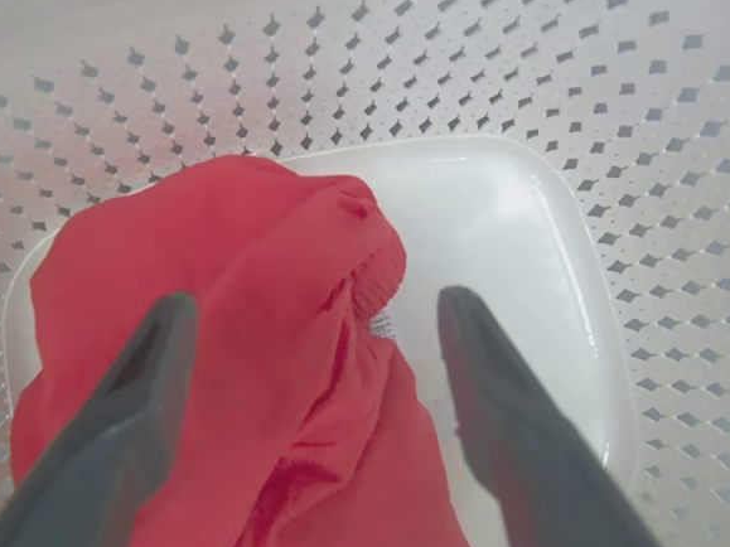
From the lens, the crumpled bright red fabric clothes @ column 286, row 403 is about 16 centimeters away.
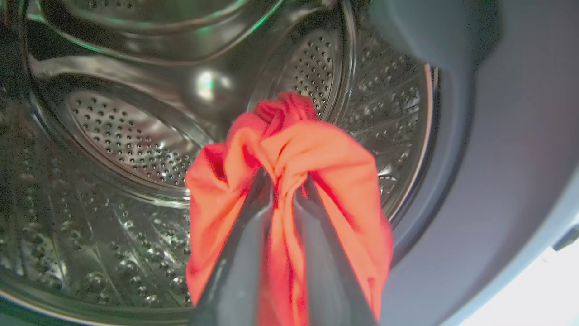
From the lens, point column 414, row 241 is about 20 centimeters away.
